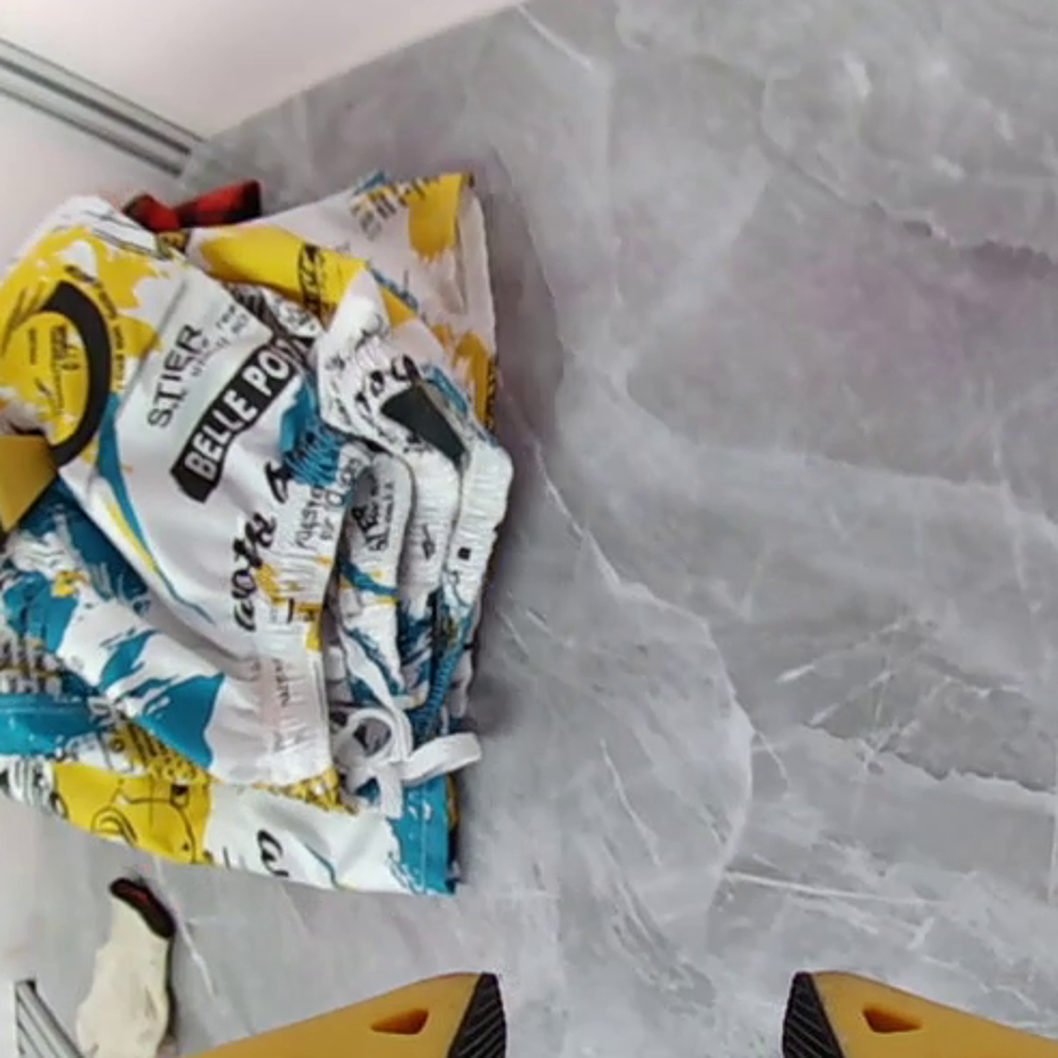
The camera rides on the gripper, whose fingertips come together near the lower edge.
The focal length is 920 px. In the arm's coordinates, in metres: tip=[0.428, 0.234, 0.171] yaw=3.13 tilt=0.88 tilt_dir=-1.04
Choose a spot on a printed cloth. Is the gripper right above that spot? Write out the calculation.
Printed cloth: pixel (198, 665)
Going straight down, the gripper lands at: (971, 862)
Offset right in the image ≈ -0.223 m
Offset up in the image ≈ 0.059 m
Image right, in the arm's axes = (cos(yaw), sin(yaw)) = (cos(3.13), sin(3.13)) = (-1.000, 0.012)
Image up, in the arm's axes = (-sin(yaw), cos(yaw)) = (-0.012, -1.000)
Move = offset right × image right + offset up × image up = -0.223 × (-1.000, 0.012) + 0.059 × (-0.012, -1.000) = (0.222, -0.062) m
New position = tip + move = (0.428, 0.234) + (0.222, -0.062) = (0.650, 0.172) m
Distance to move = √(0.222² + (-0.062)²) = 0.230 m
Lined up (within 0.02 m)? 0.230 ≥ 0.02, so no
